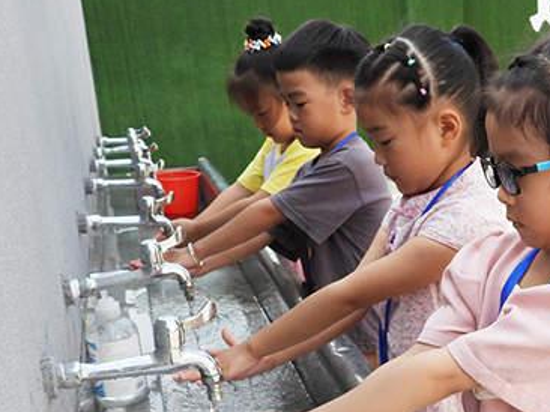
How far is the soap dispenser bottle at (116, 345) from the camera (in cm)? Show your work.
Edges: (104, 292), (125, 405)
Real size ≈ 23.3 cm
Size in the image = √((125 - 104)² + (405 - 292)²) = 115 px
Focal length ≈ 810 px
Distance = focal length · real size / size in the image = 810 · 23.3 / 115 = 164.1 cm
